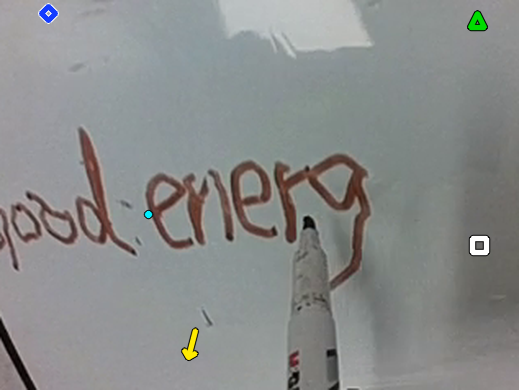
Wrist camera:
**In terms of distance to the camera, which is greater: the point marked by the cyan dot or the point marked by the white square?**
The point marked by the cyan dot.

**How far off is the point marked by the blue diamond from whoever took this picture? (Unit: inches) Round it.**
6in.

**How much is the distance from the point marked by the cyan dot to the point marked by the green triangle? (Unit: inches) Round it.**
5in.

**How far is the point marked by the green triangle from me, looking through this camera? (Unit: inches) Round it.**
5in.

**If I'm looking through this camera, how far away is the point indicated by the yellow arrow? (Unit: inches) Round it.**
8in.

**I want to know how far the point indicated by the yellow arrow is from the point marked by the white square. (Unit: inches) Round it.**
4in.

